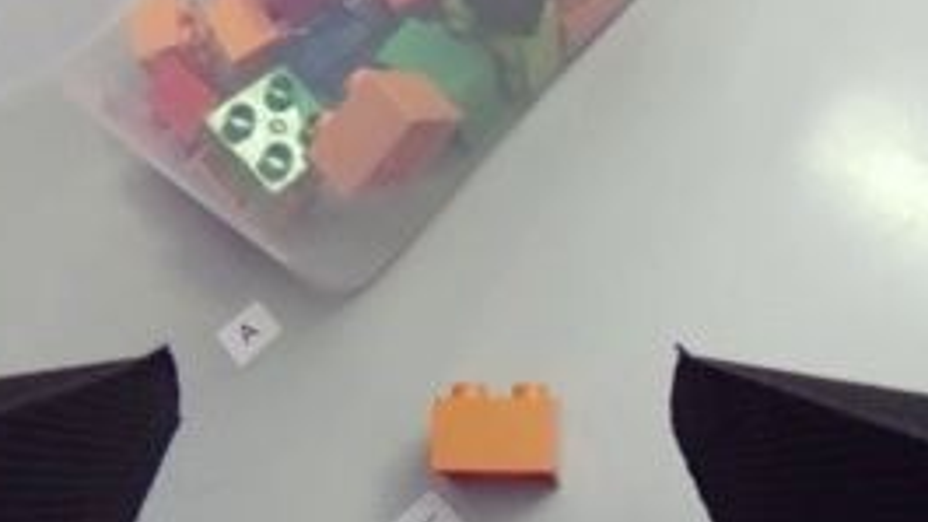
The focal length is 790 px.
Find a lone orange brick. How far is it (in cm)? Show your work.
Position in the image: (499, 432)
Edges: (428, 434), (558, 434)
Span in the image = 558 - 428 = 130 px
Physical span ~ 3.2 cm
Distance from the camera = focal length * physical span / span in the image = 790 * 3.2 / 130 = 19.4 cm
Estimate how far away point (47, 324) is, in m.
0.265
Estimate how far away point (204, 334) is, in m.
0.250
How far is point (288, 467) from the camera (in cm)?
22.4
